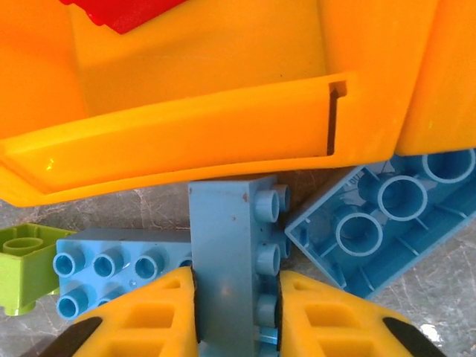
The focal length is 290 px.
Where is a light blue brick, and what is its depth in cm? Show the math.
Pixel: (233, 253)
Edge pixels: (194, 269), (279, 266)
Size in pixels = sqrt((279 - 194)^2 + (269 - 266)^2) = 85 px
Physical size: about 2.4 cm
Depth = focal length * physical size / size in pixels = 290 * 2.4 / 85 = 8.2 cm
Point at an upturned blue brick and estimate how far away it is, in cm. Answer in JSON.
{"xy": [387, 216], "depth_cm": 9.2}
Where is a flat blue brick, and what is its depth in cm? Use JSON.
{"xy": [112, 263], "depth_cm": 10.2}
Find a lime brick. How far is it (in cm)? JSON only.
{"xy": [22, 263], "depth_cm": 9.9}
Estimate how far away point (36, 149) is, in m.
0.079
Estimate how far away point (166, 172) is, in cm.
8.0
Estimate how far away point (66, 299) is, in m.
0.107
